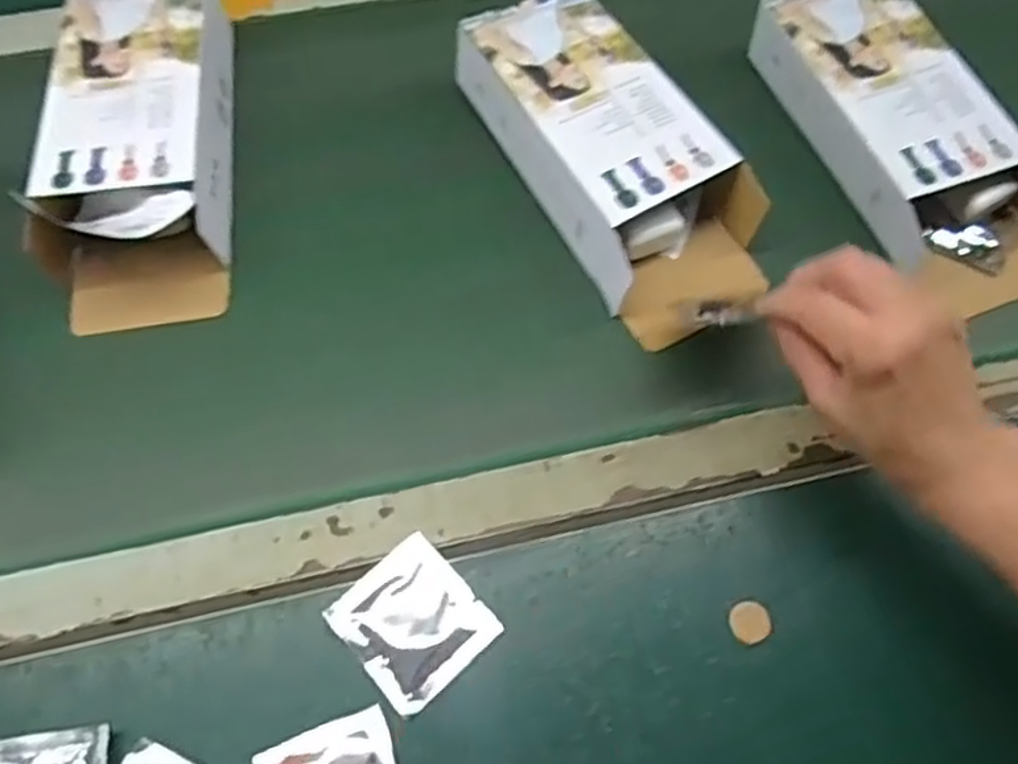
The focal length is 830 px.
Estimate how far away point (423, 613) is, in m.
0.437
